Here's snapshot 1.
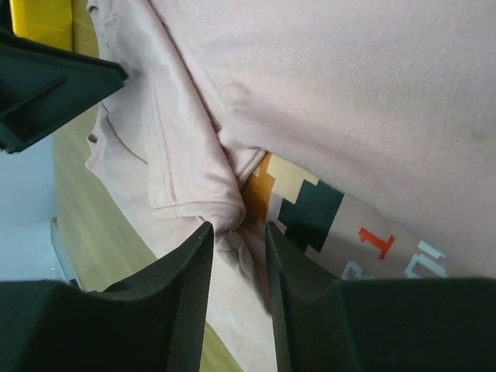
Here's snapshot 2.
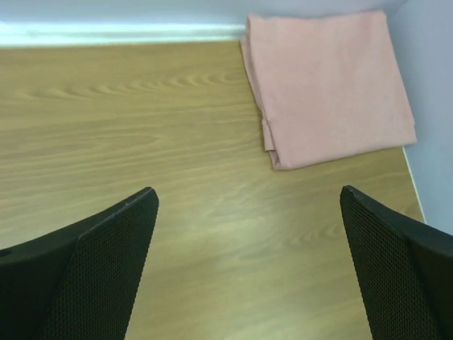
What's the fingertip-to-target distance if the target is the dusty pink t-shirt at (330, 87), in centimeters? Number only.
35.3
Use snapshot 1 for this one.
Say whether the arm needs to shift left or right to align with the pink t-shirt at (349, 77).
right
